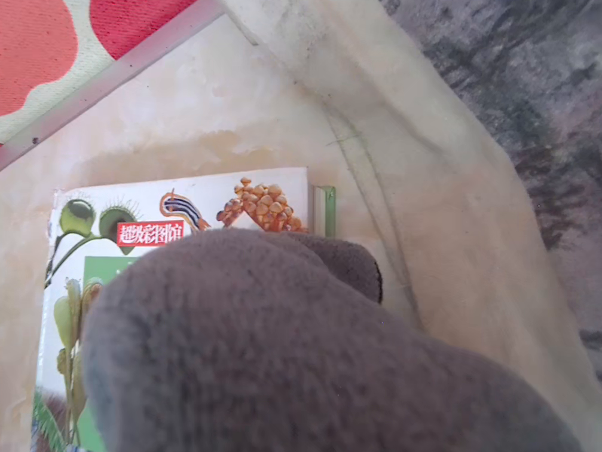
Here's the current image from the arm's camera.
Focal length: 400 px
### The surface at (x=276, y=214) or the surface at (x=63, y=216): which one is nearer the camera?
surface at (x=276, y=214)

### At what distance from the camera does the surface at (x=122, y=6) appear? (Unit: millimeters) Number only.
264

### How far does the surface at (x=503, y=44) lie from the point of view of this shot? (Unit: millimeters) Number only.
152

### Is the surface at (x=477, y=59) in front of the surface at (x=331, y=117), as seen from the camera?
yep

